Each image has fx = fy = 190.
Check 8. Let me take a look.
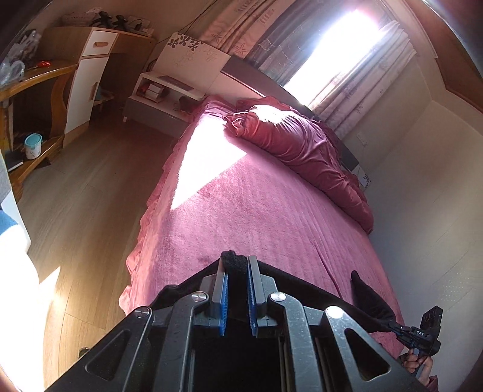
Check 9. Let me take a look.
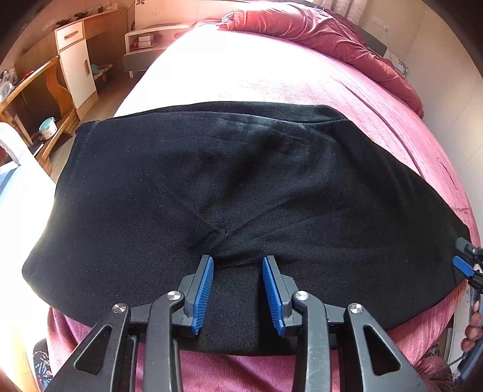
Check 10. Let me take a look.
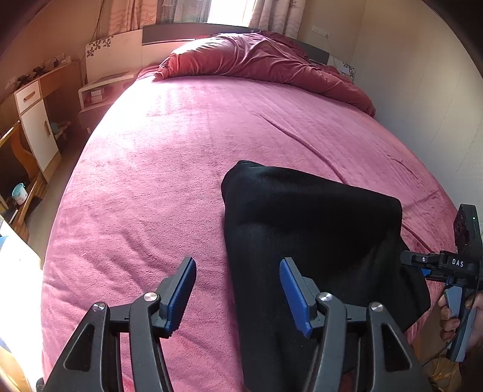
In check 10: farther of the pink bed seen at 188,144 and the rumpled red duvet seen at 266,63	rumpled red duvet
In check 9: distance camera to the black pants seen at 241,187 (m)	0.139
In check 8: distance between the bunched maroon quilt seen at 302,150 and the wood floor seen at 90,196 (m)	1.203
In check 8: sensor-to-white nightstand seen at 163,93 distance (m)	1.217
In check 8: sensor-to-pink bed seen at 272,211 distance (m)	0.594
